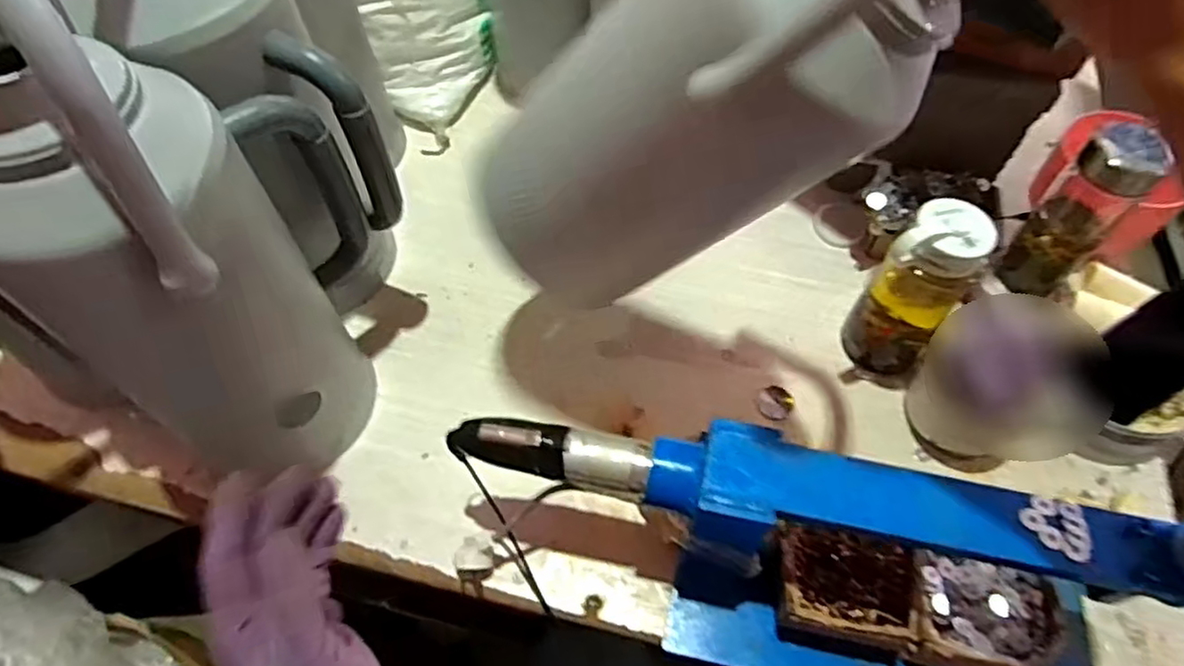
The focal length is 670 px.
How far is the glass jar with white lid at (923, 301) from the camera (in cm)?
63.9
